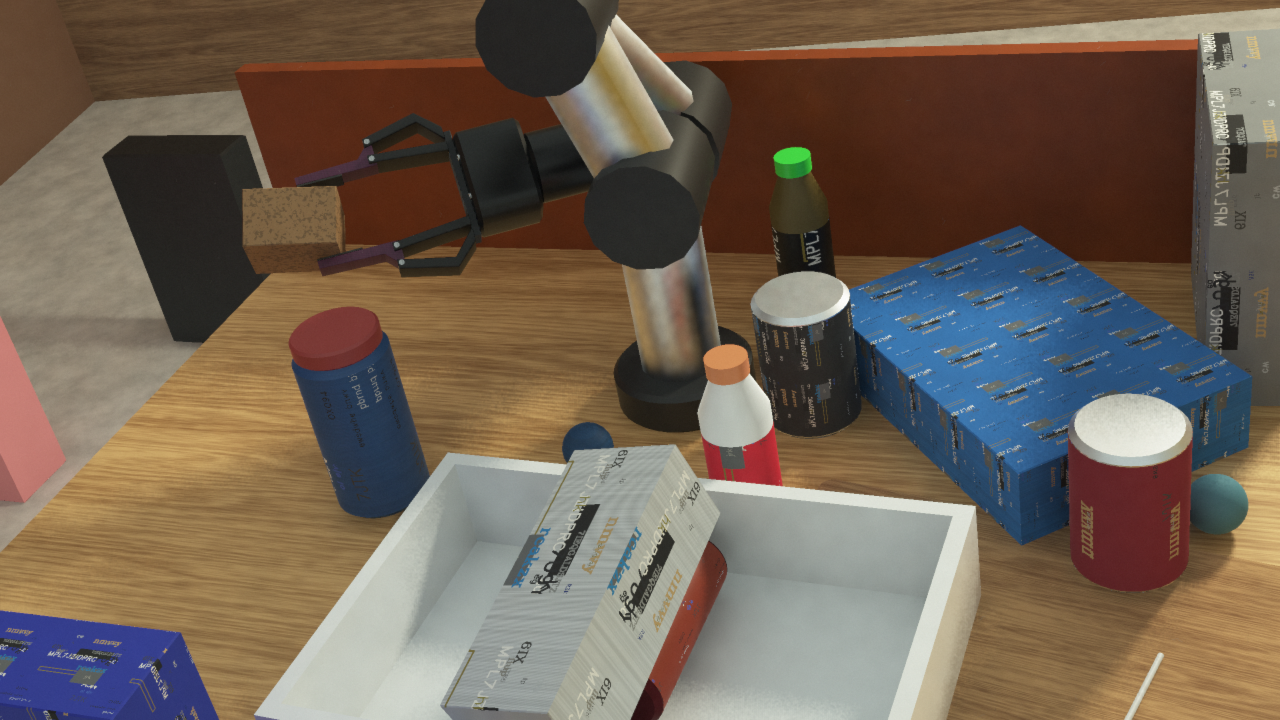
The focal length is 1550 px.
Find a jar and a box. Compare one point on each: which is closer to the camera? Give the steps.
Jar: at (358, 411), depth ≈ 113.9 cm
Box: at (590, 592), depth ≈ 89.6 cm
Comparison: 89.6 < 113.9
Closer to the camera: box
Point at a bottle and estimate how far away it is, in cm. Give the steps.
Location: (800, 216)
Edge pixels: (770, 217), (827, 210)
Size in pixels = √((827 − 770)² + (217 − 210)²) = 57 px
Real size ≈ 4.7 cm
Depth = focal length × real size ÷ size in pixels = 1550 × 4.7 ÷ 57 = 127.8 cm
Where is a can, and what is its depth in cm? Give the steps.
Location: (807, 353)
Edge pixels: (796, 272), (819, 437)
Size in pixels = √((819 − 796)² + (437 − 272)²) = 167 px
Real size ≈ 12.7 cm
Depth = focal length × real size ÷ size in pixels = 1550 × 12.7 ÷ 167 = 117.9 cm
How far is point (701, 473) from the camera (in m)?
1.18
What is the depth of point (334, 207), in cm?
120.6
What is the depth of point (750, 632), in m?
1.02
